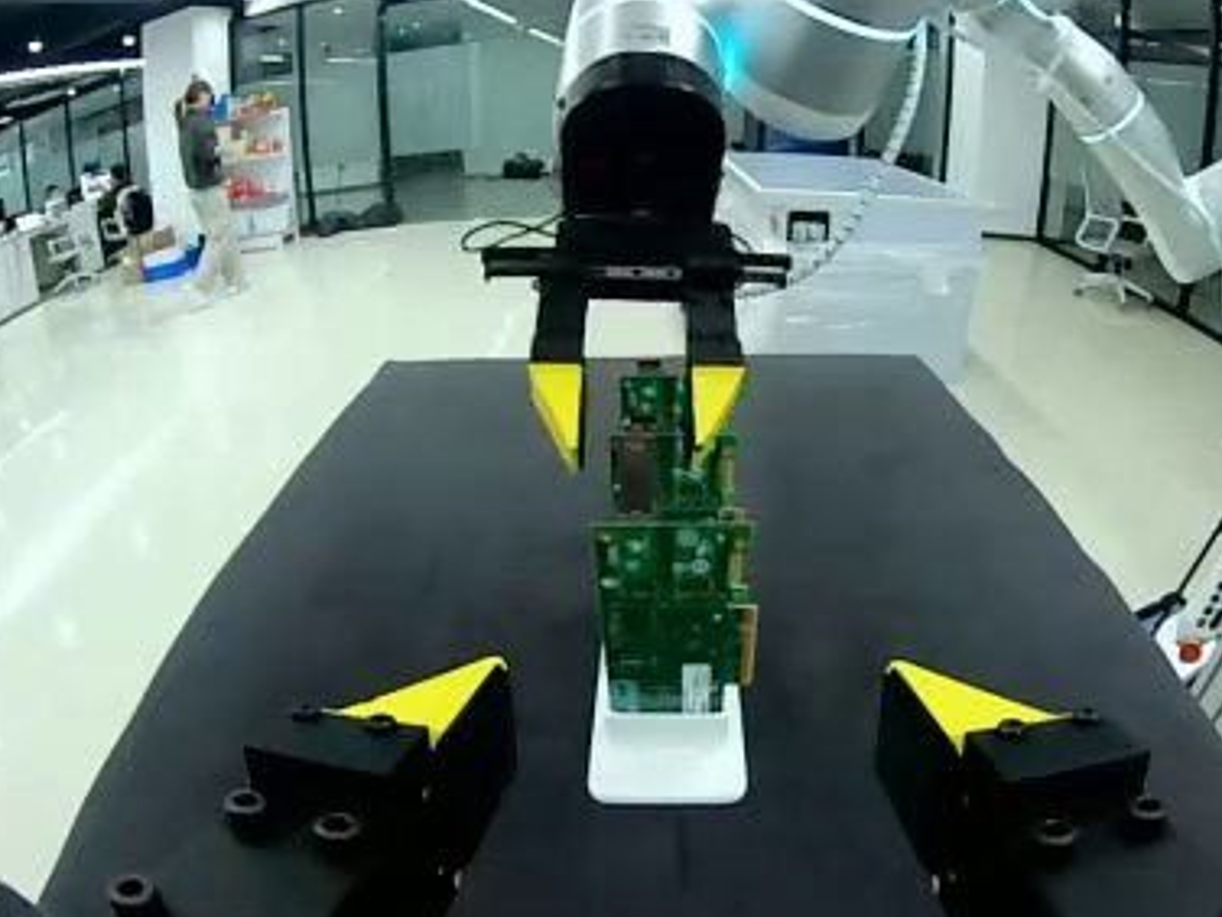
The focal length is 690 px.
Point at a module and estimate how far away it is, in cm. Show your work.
Location: (677, 544)
Edges: (595, 543), (747, 536)
Size in pixels = sqrt((747 - 595)^2 + (543 - 536)^2) = 152 px
Real size ≈ 6.2 cm
Distance from the camera = focal length * real size / size in pixels = 690 * 6.2 / 152 = 28.1 cm
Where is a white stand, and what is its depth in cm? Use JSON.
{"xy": [654, 762], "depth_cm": 32.2}
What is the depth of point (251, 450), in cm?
215.8
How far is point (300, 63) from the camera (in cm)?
465.3
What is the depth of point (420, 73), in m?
4.89
